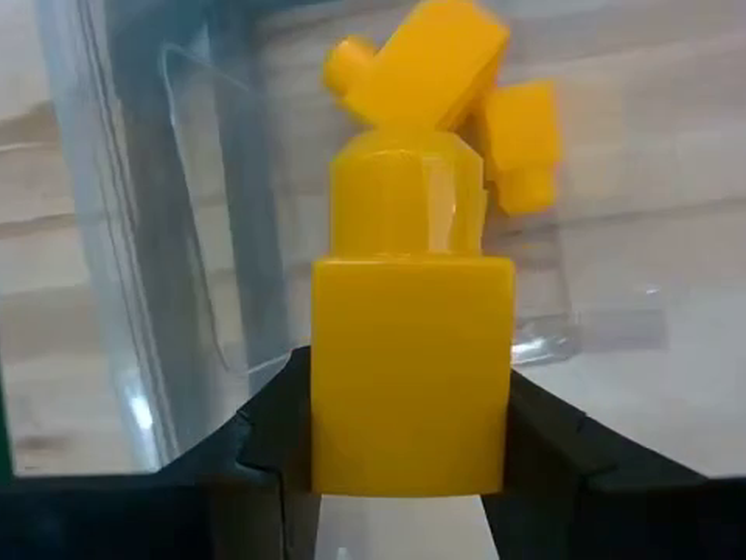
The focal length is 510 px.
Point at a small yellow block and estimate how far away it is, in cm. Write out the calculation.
Position in the image: (515, 114)
Edge pixels: (512, 85), (527, 212)
Size in the image = sqrt((527 - 512)^2 + (212 - 85)^2) = 128 px
True size ≈ 5.9 cm
Depth = focal length * true size / size in the image = 510 * 5.9 / 128 = 23.5 cm
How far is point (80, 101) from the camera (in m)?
0.299
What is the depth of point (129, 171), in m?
0.281
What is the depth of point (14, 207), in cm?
30.9
